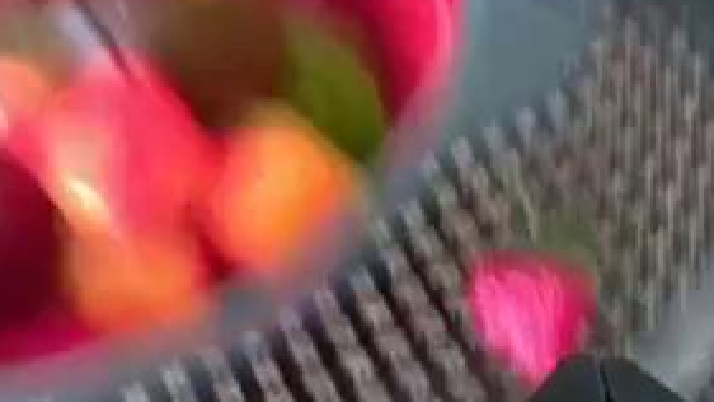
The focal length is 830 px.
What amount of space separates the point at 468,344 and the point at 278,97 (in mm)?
82

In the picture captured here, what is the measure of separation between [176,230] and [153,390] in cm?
4.0

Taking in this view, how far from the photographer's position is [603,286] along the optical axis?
0.22 meters

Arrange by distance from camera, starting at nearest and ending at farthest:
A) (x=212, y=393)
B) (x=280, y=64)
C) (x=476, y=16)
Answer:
(x=476, y=16) → (x=280, y=64) → (x=212, y=393)

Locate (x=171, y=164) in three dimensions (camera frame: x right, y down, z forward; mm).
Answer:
(-36, -7, 176)

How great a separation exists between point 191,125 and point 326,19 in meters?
0.06

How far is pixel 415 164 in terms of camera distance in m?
0.16

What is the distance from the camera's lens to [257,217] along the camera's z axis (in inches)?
7.14

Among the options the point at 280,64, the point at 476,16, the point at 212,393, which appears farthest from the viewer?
the point at 212,393

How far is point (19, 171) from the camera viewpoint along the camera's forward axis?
0.591 ft

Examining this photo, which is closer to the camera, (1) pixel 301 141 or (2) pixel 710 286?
(1) pixel 301 141

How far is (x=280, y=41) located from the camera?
0.21 meters

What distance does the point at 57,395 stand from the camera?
5.94 inches

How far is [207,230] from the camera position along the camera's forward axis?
18.4cm

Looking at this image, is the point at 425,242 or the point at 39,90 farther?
the point at 425,242

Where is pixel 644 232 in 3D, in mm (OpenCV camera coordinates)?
(82, 9, 228)

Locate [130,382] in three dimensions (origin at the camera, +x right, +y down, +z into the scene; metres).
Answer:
(-0.038, 0.032, 0.150)

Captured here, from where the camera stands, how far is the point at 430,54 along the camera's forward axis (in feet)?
0.69

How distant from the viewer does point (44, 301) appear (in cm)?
18.0

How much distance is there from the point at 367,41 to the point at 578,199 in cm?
7.5

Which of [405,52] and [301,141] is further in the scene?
[405,52]

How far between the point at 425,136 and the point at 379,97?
59mm

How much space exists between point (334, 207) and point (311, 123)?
1.05 inches
